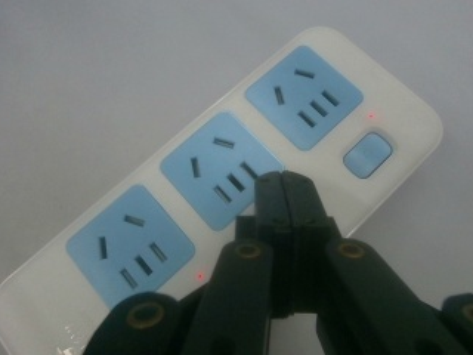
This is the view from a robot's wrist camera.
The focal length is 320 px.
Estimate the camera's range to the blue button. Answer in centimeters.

Its depth is about 11.6 cm.

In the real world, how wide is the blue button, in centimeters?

Just about 1.1 cm.

